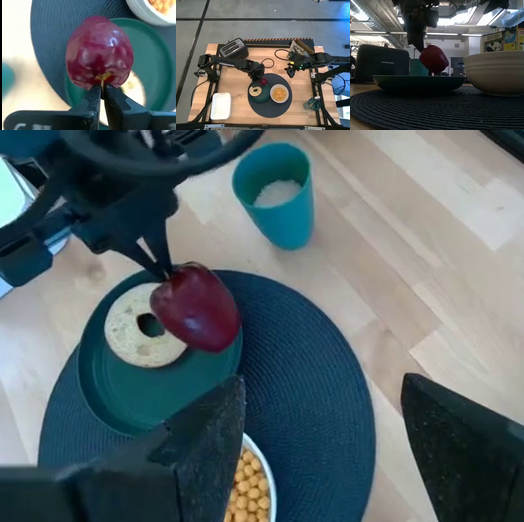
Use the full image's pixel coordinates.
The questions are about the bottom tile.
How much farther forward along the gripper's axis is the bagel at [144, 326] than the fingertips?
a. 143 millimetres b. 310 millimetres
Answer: b. 310 millimetres
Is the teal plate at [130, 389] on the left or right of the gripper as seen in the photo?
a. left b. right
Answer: a. left
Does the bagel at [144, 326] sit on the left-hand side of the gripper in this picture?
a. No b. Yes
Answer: b. Yes
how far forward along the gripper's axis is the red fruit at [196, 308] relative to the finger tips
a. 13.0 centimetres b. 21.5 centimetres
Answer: b. 21.5 centimetres
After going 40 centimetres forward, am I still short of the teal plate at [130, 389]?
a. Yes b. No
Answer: b. No
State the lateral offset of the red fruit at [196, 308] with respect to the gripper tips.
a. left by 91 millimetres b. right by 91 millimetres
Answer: a. left by 91 millimetres
